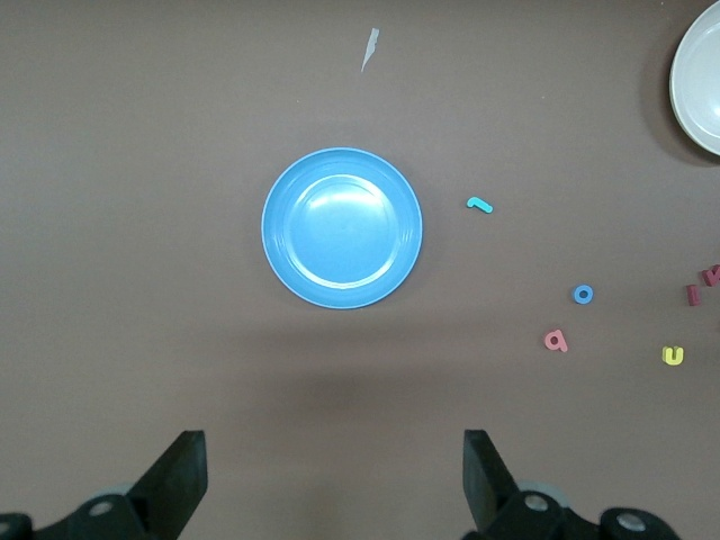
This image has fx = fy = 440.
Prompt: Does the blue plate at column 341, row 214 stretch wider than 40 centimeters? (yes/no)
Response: No.

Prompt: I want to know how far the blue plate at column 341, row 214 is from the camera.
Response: About 55 centimeters.

